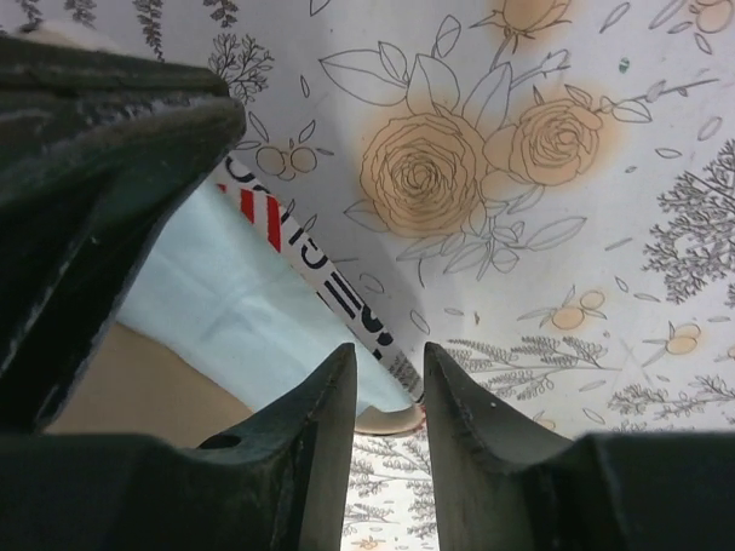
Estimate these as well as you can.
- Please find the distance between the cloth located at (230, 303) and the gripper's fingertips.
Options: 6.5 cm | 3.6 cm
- 6.5 cm
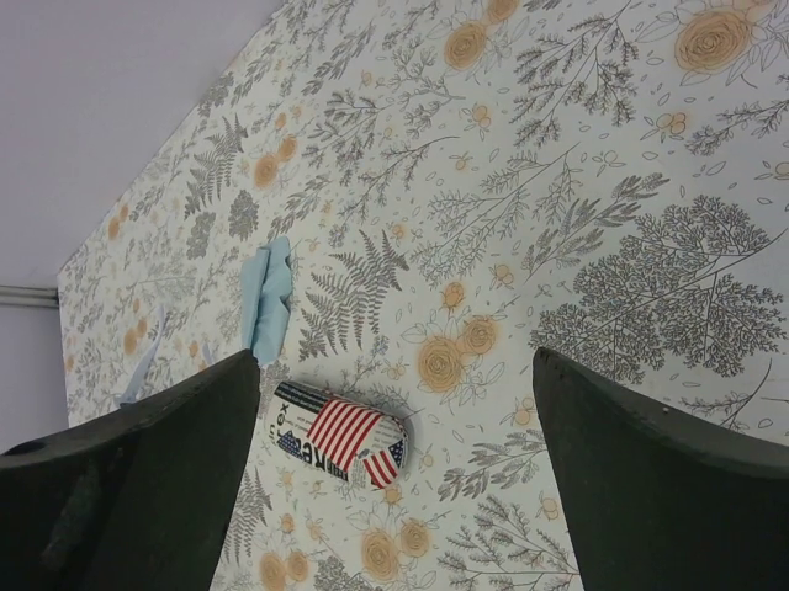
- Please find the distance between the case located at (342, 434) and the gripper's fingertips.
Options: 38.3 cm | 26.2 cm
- 26.2 cm
